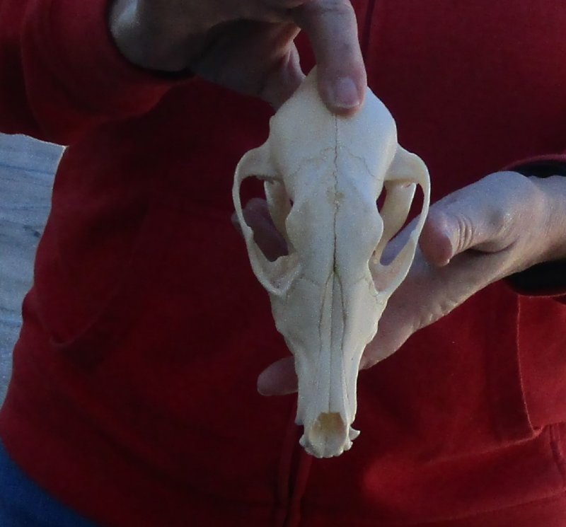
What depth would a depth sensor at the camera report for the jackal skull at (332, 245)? 0.464 m
